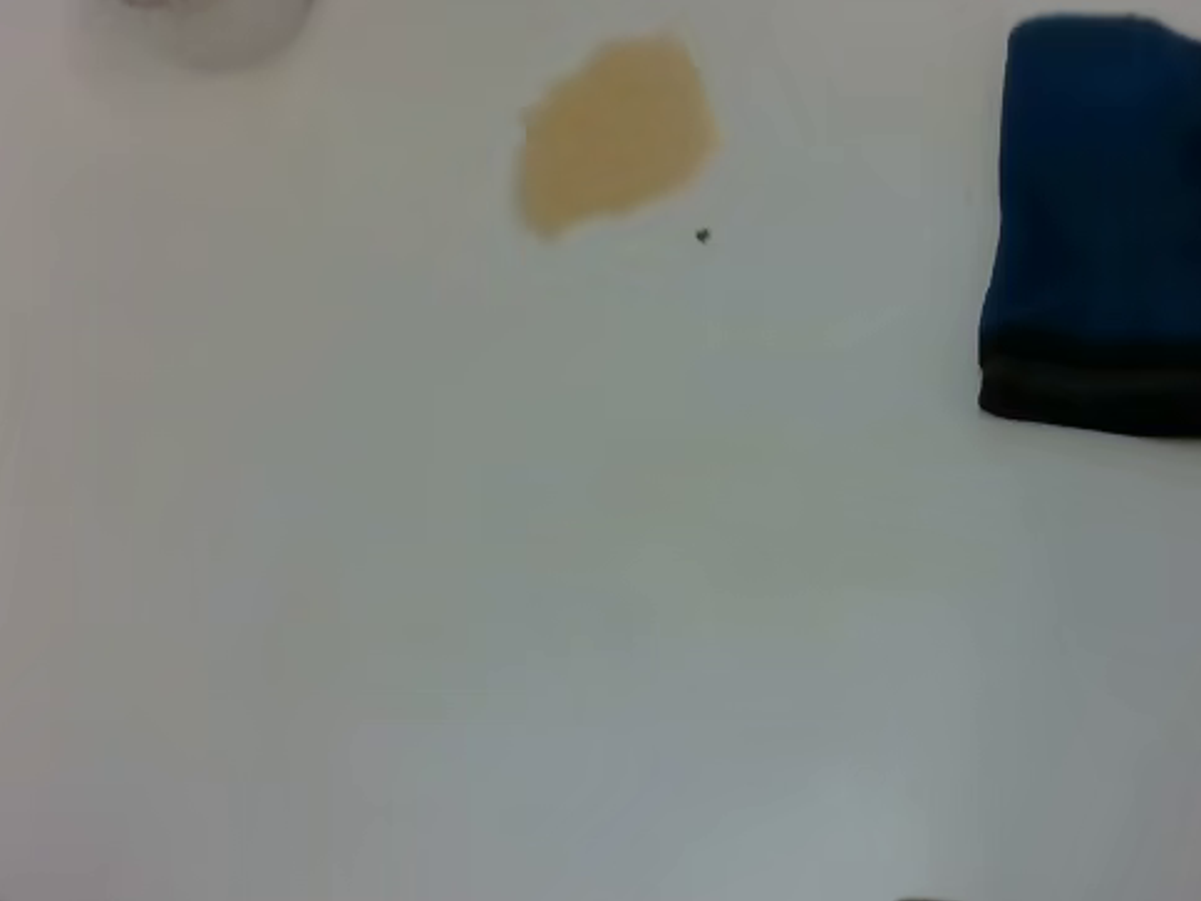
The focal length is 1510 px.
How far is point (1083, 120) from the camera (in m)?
0.427
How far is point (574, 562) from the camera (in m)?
0.429
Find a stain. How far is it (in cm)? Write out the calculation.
Position in the image: (621, 135)
Edge pixels: (519, 162), (706, 97)
Size in the image = sqrt((706 - 519)^2 + (162 - 97)^2) = 198 px
Real size: about 6.1 cm
Depth = focal length * real size / size in the image = 1510 * 6.1 / 198 = 46.5 cm
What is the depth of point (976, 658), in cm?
40.0
